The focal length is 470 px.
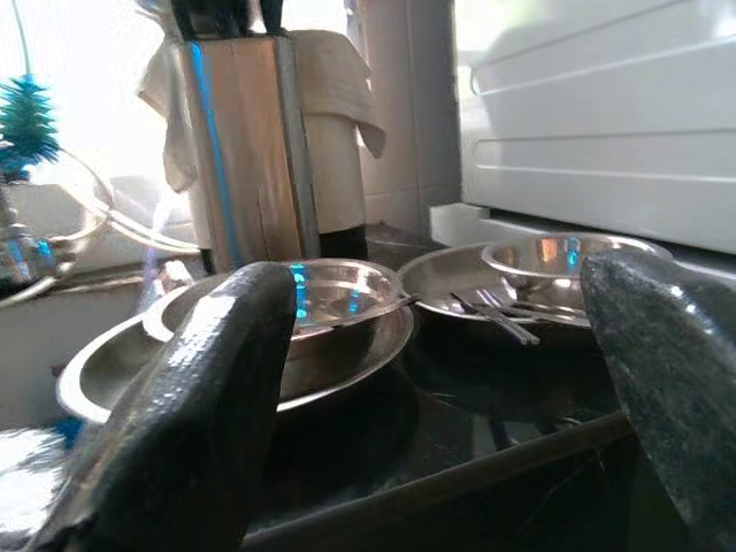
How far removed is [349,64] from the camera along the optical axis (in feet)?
1.695

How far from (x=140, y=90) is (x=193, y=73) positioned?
124 mm

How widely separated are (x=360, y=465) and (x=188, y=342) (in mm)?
151

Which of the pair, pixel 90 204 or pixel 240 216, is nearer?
pixel 240 216

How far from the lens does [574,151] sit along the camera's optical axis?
401mm

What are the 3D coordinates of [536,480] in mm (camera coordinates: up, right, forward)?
(-95, 77, 203)

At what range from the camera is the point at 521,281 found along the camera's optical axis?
11.39 inches

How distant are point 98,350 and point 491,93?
0.444 m

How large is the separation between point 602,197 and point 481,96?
0.206 metres

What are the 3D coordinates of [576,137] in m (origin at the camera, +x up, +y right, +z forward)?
(0.114, 0.185, 0.397)

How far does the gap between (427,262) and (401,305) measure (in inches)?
5.52

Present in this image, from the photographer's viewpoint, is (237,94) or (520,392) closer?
(520,392)

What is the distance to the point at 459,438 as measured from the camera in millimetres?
209

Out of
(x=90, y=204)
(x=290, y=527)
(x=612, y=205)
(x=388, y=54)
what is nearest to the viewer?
(x=290, y=527)

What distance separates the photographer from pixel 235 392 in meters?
0.063

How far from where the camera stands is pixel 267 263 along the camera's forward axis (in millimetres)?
93

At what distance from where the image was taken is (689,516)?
2.66 inches

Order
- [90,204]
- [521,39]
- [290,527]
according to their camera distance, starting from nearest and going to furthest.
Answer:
[290,527], [521,39], [90,204]

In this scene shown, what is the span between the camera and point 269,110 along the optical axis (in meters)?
0.406

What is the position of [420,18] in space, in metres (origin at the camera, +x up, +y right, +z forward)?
(0.366, 0.081, 0.668)

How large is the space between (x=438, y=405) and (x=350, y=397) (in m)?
0.051

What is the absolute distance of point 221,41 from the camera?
38.6cm

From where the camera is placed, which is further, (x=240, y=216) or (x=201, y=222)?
(x=201, y=222)
